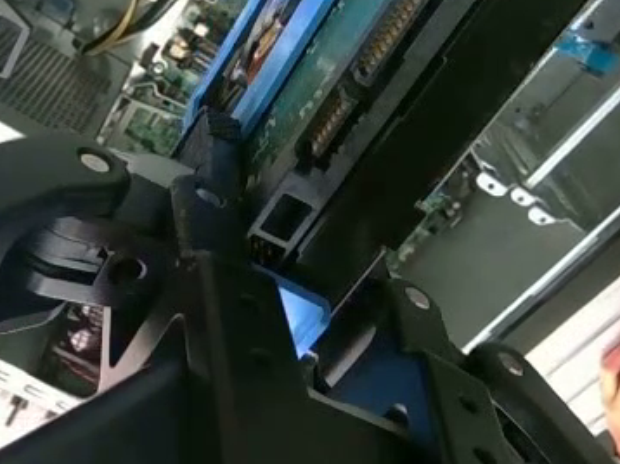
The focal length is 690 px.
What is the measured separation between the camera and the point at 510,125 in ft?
1.635

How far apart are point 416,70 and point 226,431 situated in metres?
0.071

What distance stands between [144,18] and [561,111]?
11.29 inches

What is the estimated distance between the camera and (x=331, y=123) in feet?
0.403

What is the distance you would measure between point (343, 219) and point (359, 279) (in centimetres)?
1.2

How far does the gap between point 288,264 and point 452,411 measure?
4.7cm

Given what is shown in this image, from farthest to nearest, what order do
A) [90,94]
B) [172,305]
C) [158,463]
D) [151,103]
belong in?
[151,103]
[90,94]
[172,305]
[158,463]

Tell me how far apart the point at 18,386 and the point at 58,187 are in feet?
1.135

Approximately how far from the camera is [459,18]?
0.112m

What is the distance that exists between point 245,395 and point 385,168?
0.059m

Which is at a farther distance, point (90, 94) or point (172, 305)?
point (90, 94)

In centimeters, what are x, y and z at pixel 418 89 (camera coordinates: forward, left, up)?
(11.8, -1.8, 2.4)

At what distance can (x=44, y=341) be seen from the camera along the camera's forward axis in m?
0.419

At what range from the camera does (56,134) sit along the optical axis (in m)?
0.110

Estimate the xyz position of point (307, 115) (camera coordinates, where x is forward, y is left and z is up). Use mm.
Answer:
(126, 1, 21)

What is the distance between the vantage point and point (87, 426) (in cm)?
7.1

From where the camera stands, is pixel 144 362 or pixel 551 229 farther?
pixel 551 229

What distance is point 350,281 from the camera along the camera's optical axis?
0.439 ft

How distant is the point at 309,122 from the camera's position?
0.124 metres

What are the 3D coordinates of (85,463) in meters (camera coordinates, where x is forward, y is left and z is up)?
(0.068, 0.023, -0.023)

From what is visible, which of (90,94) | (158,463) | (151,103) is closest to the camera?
(158,463)

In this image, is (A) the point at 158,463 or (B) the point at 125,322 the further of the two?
(B) the point at 125,322

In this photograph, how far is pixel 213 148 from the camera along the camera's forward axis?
0.470 feet
